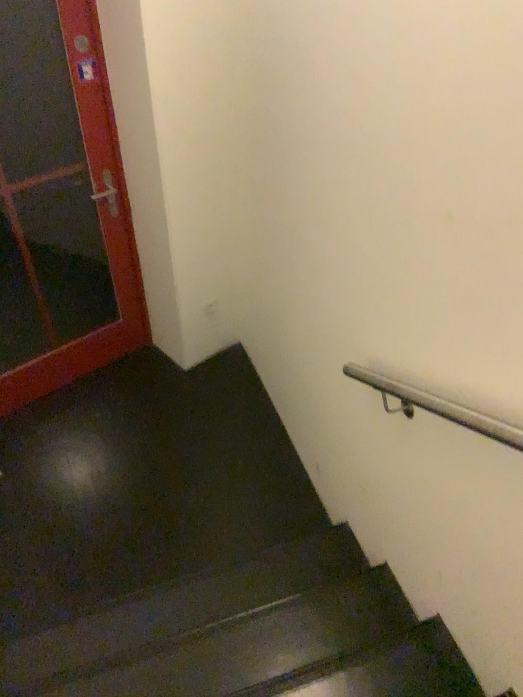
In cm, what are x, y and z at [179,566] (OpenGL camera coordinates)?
(-31, -87, -224)

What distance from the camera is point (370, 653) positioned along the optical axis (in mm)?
1622

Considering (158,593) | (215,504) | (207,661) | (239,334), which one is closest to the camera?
(207,661)

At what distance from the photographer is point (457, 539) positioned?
1.50 m

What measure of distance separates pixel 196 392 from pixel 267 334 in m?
0.54

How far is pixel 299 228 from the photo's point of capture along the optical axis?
6.75 ft

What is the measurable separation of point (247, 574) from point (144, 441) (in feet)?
3.04

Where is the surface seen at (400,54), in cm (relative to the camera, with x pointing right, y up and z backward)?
(30, 61, -124)

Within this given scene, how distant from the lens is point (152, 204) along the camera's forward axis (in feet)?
8.59

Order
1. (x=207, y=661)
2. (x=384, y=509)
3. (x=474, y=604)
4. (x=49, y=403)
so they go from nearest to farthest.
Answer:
1. (x=474, y=604)
2. (x=207, y=661)
3. (x=384, y=509)
4. (x=49, y=403)

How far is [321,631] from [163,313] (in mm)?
1800

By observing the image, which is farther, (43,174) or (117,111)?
(43,174)

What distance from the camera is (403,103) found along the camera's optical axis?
1273 millimetres

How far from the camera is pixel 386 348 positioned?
5.35 feet

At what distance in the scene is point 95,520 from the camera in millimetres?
2473

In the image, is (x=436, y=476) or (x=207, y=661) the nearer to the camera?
(x=436, y=476)

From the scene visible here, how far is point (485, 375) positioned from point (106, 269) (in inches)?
102

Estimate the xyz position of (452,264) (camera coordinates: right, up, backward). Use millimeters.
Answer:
(410, 165, -1243)

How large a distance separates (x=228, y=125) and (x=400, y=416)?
157cm

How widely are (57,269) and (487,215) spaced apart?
3.22 metres

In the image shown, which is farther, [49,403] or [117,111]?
[49,403]

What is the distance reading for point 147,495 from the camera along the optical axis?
2.57 meters

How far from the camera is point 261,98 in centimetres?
214
